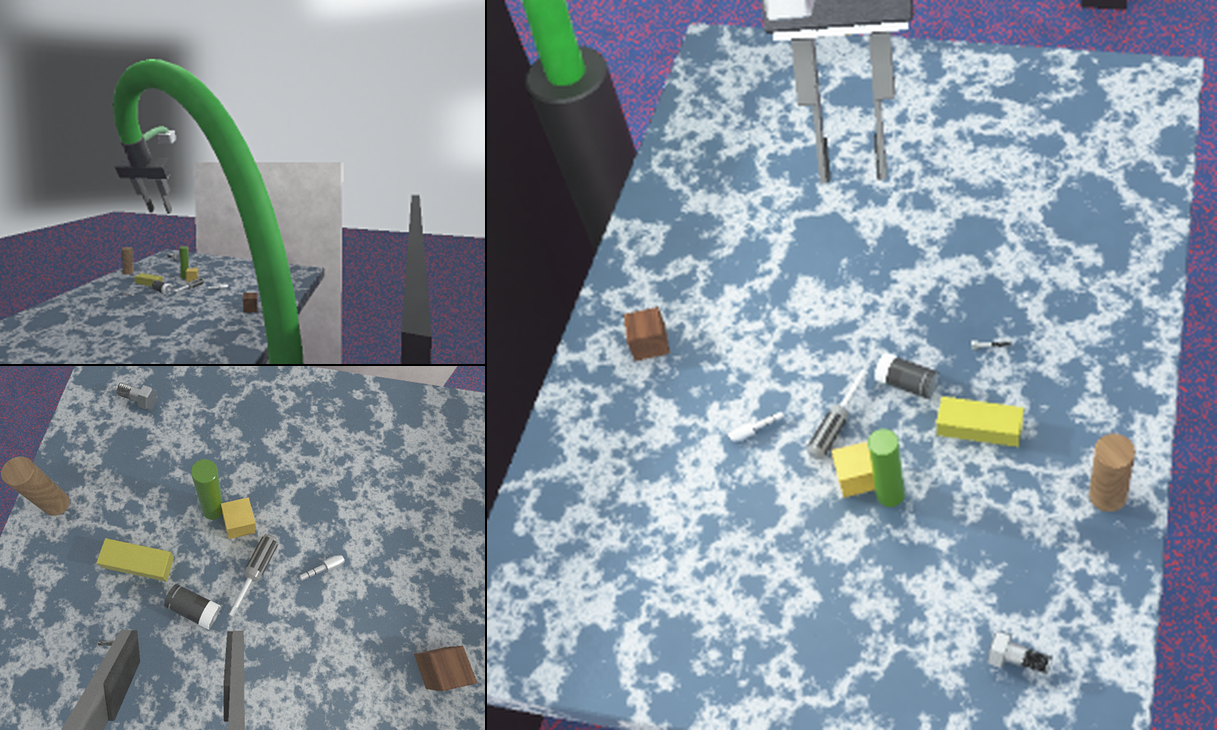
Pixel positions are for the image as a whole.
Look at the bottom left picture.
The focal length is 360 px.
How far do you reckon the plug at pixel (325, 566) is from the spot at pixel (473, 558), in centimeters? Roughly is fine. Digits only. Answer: 16
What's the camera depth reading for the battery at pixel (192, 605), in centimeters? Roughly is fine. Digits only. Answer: 35
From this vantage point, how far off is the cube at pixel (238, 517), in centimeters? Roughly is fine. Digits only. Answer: 37
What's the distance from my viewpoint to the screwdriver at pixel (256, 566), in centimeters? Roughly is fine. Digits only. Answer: 37
